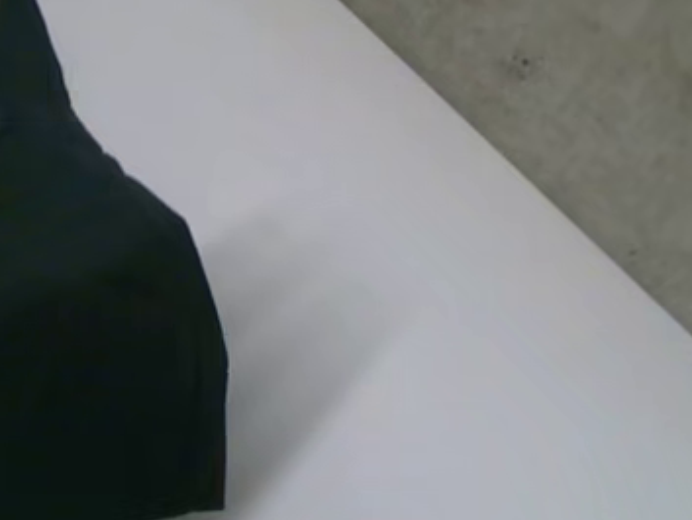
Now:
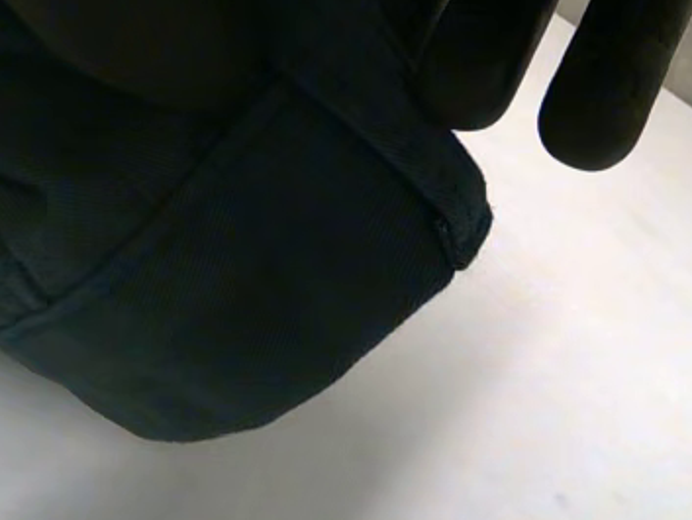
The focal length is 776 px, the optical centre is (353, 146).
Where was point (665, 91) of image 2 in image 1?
[349, 13]
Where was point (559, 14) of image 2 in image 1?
out of view
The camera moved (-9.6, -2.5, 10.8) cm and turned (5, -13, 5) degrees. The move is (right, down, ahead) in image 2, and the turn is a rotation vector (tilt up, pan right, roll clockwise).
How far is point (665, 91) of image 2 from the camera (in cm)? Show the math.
In image 1: (349, 13)
Lens distortion: small
With the camera's turn undone = (349, 13) rotated by (-5, 13, -5) degrees = (518, 73)
Parallax in x = 518 − 665 = -147 px
Pixels from centre = 518 − 353 = 165 px
Depth = (focal length × move right − pixels from centre × move ahead) ÷ parallax = (776 × (-9.6) − 165 × 10.8) ÷ (-147) = (-7449.6 − 1782) ÷ (-147) = -9231.6 ÷ (-147) = 62.8 cm
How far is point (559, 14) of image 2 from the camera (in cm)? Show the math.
In image 1: out of view, so can't triangulate
Estimated depth ≈ 66.5 cm
